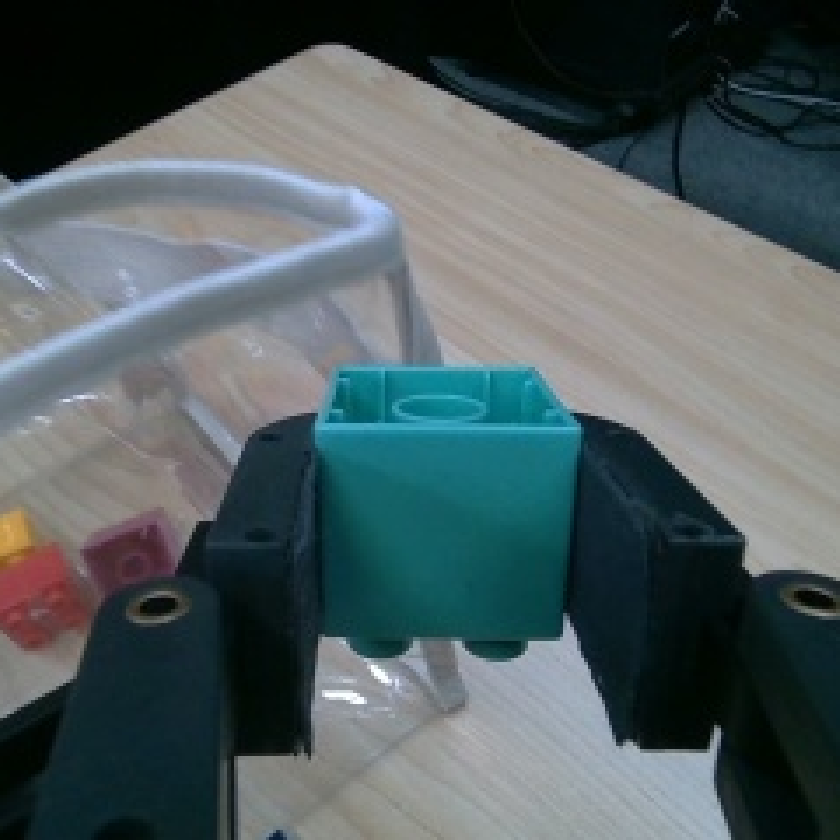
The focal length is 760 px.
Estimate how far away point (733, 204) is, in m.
1.487
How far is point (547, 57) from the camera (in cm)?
162.6
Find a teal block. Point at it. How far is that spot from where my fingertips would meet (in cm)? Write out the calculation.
Where the fingertips would meet: at (433, 464), depth ≈ 11.2 cm
Teal block: at (449, 442), depth ≈ 8.4 cm
Ahead = object depth - fingertip depth = 8.4 - 11.2 = -2.8 cm
Right of the fingertips ≈ 0.0 cm
Down from the fingertips ≈ -0.4 cm
Straight-line distance = √(ahead² + right² + down²) = √((-2.8)² + 0.0² + (-0.4)²) = 2.8 cm
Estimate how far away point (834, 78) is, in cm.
175.5
